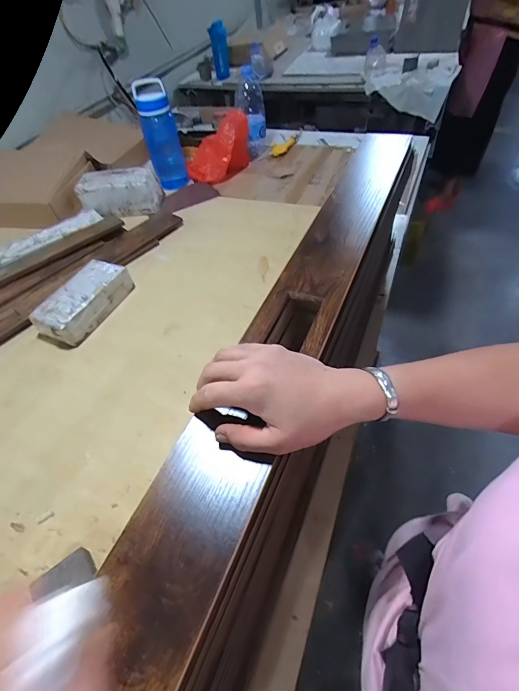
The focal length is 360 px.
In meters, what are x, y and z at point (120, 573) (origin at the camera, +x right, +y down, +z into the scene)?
(-0.097, 0.160, 0.249)

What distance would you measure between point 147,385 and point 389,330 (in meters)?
1.484

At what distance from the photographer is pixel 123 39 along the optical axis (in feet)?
5.133

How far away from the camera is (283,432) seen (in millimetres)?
278

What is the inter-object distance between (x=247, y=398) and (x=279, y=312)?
15.4cm

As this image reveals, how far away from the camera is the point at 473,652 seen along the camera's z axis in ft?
0.689

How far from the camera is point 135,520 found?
0.271 m

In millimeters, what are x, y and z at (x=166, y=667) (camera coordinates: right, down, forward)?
(-56, 194, 215)

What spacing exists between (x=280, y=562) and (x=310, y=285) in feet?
1.107

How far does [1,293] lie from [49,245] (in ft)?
0.573

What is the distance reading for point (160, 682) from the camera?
8.32 inches

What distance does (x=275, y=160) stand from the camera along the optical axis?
1208mm

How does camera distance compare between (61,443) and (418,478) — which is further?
(418,478)

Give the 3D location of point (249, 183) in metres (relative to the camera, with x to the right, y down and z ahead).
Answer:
(-0.031, -0.515, 1.133)

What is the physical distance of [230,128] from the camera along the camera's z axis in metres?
1.069

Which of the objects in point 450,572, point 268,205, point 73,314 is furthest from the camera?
point 268,205

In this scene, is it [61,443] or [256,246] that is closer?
[61,443]

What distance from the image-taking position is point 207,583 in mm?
242

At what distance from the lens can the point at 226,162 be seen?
1110 millimetres

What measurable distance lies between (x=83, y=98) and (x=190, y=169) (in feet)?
2.647

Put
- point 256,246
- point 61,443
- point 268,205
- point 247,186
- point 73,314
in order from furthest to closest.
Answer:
point 247,186
point 268,205
point 256,246
point 73,314
point 61,443

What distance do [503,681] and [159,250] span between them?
36.66 inches

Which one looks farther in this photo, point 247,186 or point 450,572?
point 247,186
